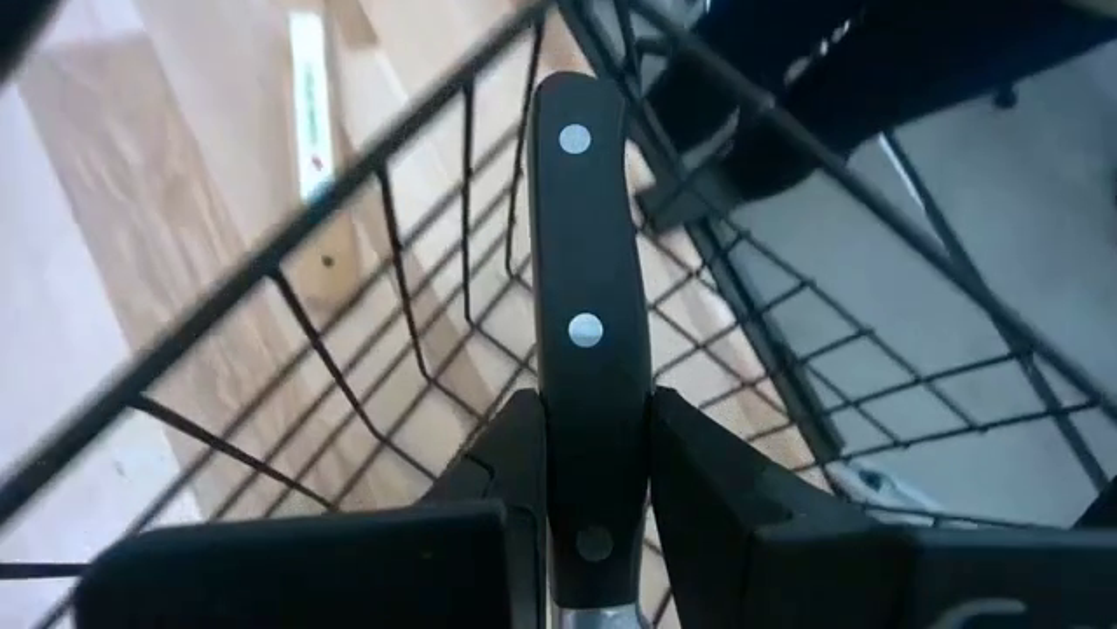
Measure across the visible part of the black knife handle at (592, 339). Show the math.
Real size ≈ 1.9 cm
Endpoints: (540, 343), (648, 336)
Size in pixels = √((648 − 540)² + (343 − 336)²) = 108 px
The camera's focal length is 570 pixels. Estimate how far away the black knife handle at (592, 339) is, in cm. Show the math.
Depth = focal length × real size / size in pixels = 570 × 1.9 / 108 = 10.0 cm
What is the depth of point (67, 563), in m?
0.17
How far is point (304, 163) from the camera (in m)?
0.23
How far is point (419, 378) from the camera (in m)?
0.23
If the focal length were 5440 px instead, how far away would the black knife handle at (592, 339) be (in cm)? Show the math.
Depth = focal length × real size / size in pixels = 5440 × 1.9 / 108 = 95.7 cm
